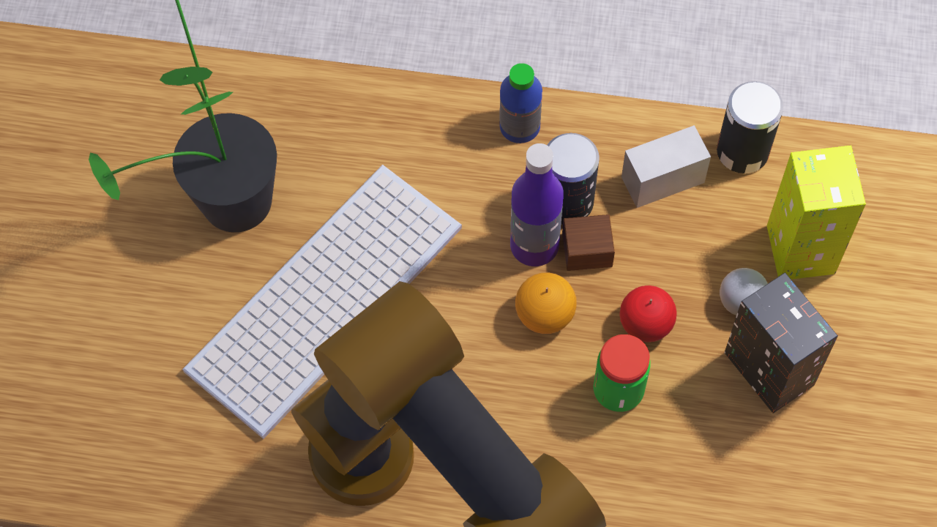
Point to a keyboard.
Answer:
(319,298)

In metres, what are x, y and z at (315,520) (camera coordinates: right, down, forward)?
(-0.176, 0.295, 2.006)

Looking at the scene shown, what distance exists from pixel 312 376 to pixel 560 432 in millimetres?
299

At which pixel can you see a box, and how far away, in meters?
[779, 342], 1.924 meters

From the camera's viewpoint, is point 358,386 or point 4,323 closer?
point 358,386

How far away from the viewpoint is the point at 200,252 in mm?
2150

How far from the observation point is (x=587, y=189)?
6.835ft

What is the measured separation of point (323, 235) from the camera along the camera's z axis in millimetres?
2142

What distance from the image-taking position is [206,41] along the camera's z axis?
306.8cm

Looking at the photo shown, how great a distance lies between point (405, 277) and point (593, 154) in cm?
27.3

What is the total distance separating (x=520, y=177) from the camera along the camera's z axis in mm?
2006

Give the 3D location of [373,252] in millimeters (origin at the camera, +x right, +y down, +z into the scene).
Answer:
(-115, -13, 2128)

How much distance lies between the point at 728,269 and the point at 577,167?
237 mm

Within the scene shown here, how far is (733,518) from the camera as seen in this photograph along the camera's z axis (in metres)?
2.002

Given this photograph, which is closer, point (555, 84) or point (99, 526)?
point (99, 526)

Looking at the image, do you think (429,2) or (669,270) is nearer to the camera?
(669,270)

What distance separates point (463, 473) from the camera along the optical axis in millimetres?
1588

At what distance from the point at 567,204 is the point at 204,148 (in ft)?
1.441

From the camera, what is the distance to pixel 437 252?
213.8 centimetres
